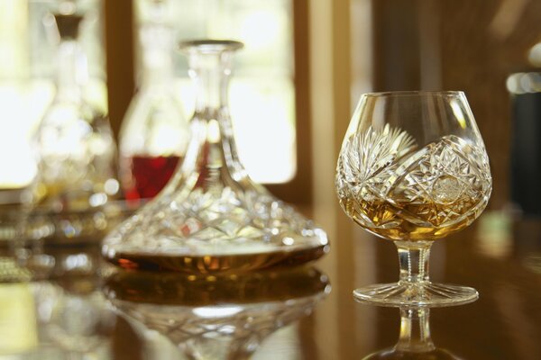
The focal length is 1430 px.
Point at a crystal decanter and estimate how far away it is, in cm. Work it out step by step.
Position in the image: (214, 196)
Endpoints: (208, 40), (215, 270)
Apparent span = √((215 - 208)² + (270 - 40)²) = 230 px
Physical span ≈ 19.4 cm
Distance from the camera = focal length × physical span / apparent span = 1430 × 19.4 / 230 = 120.6 cm
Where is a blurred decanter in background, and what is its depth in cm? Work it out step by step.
Position in the image: (72, 148)
Endpoints: (70, 237), (74, 6)
Apparent span = √((74 - 70)² + (237 - 6)²) = 231 px
Physical span ≈ 24.4 cm
Distance from the camera = focal length × physical span / apparent span = 1430 × 24.4 / 231 = 151.0 cm
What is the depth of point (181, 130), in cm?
170.5
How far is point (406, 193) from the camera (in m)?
1.065
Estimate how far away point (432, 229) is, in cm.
106.9
